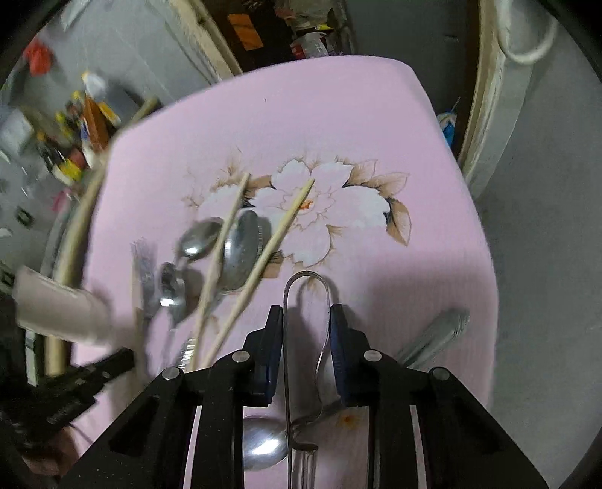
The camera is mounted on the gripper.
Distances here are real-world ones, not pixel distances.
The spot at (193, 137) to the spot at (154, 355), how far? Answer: Around 24.5 centimeters.
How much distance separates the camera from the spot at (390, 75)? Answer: Around 17.9 centimeters.
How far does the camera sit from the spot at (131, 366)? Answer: Around 13.5 centimeters.
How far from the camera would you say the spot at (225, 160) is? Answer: Around 20.8 centimeters.
